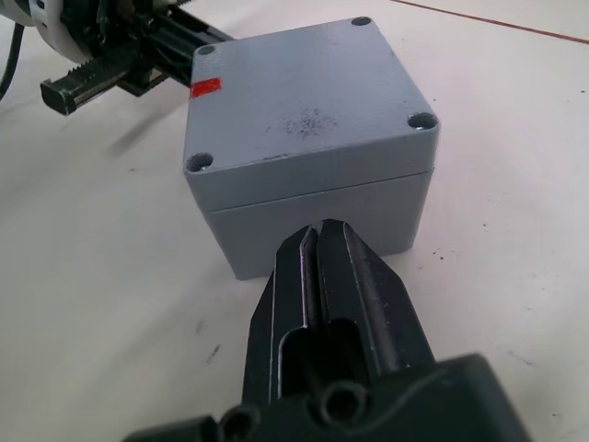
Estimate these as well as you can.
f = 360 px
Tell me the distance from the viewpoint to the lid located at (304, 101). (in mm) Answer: Maybe 103 millimeters.
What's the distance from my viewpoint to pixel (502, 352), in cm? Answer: Its depth is about 11 centimeters.
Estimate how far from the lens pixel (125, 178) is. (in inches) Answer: 7 inches.
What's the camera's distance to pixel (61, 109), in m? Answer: Roughly 0.15 meters from the viewpoint.
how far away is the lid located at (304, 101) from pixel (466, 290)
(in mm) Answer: It comes to 81 millimeters.
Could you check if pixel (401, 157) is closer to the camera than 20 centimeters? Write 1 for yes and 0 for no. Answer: 1
